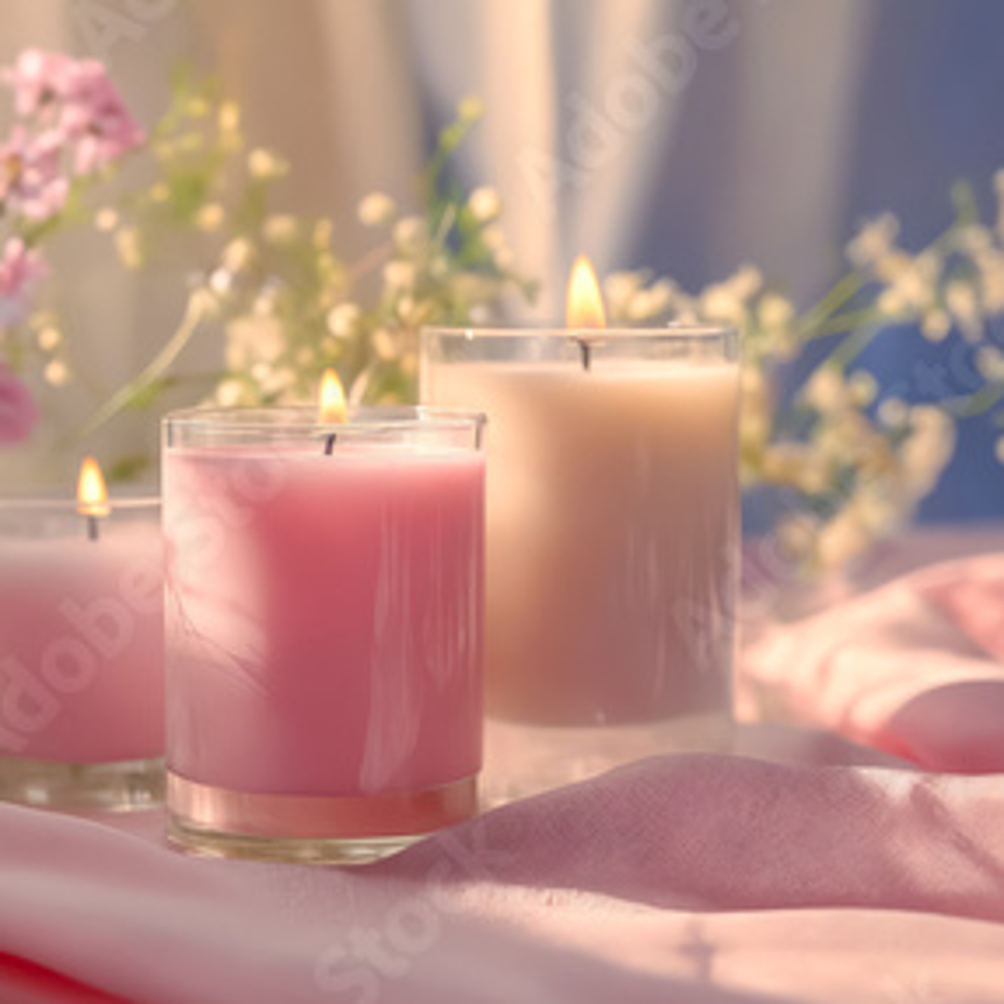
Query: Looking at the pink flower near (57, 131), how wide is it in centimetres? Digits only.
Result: 3.7
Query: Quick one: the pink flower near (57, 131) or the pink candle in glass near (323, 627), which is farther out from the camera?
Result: pink flower
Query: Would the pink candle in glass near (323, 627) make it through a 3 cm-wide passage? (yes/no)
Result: no
